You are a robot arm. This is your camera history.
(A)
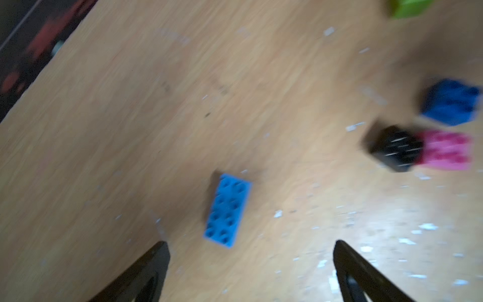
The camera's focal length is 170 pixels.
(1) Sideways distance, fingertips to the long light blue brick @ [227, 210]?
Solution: Left: 19 mm.
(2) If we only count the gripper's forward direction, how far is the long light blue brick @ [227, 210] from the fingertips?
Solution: 63 mm.
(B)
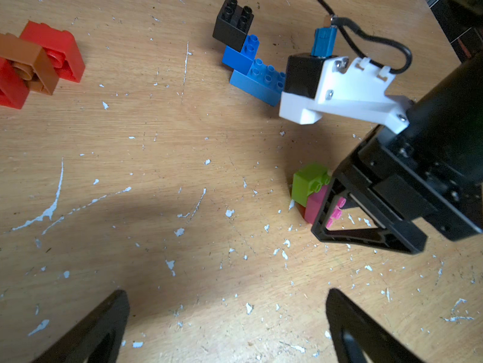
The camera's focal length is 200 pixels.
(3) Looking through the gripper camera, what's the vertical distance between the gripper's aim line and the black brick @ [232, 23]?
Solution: Up: 128 mm.
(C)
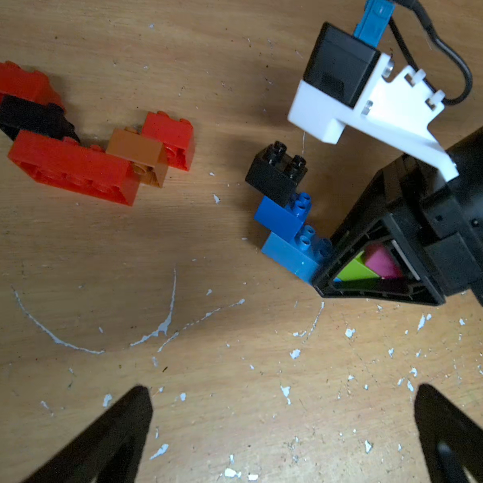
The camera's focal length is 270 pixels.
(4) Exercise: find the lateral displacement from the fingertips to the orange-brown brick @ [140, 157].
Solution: Left: 92 mm.
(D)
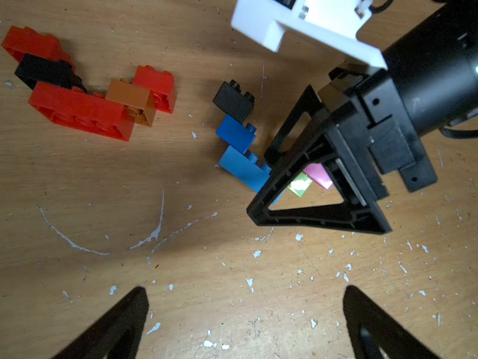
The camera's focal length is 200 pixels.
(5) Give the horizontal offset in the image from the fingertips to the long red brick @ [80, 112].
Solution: Left: 129 mm.
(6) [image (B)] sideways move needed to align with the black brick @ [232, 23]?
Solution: Right: 10 mm.
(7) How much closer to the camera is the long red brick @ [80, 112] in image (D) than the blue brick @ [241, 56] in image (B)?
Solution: 51 mm.
